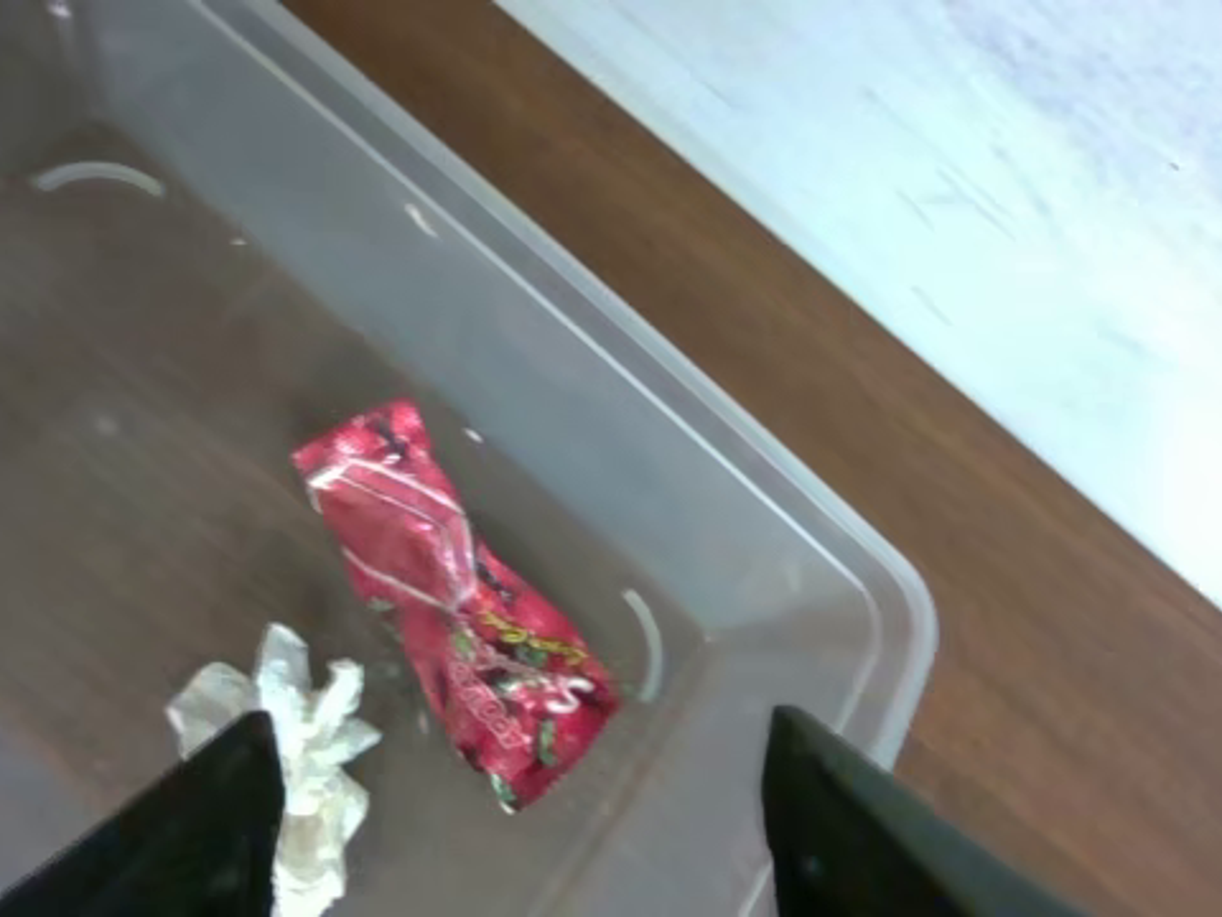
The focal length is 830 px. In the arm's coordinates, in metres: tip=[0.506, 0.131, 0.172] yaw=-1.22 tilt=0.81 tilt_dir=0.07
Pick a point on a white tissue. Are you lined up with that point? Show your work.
White tissue: at (319, 737)
Where the gripper would land, going straight down: (367, 738)
Offset right in the image ≈ -0.014 m
Offset up in the image ≈ 0.000 m
Image right, in the arm's axes = (cos(yaw), sin(yaw)) = (cos(-1.22), sin(-1.22)) = (0.344, -0.939)
Image up, in the arm's axes = (-sin(yaw), cos(yaw)) = (0.939, 0.344)
Move = offset right × image right + offset up × image up = -0.014 × (0.344, -0.939) + 0.000 × (0.939, 0.344) = (-0.005, 0.013) m
Goal = tip + move = (0.506, 0.131) + (-0.005, 0.013) = (0.501, 0.144) m
Distance to move = √((-0.005)² + 0.013²) = 0.014 m
Lined up (within 0.02 m)? 0.014 < 0.02, so yes
